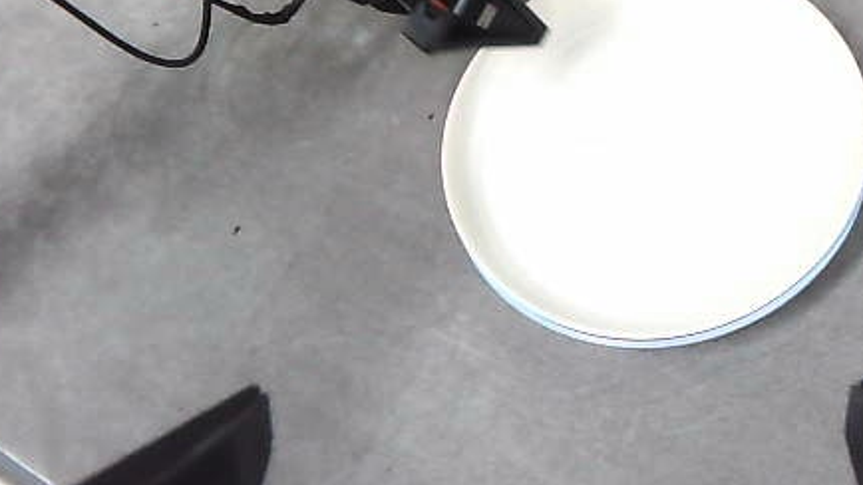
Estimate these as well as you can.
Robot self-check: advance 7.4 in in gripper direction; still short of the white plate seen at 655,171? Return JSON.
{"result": true}

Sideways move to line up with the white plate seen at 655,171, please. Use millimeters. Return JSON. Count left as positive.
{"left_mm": -48}

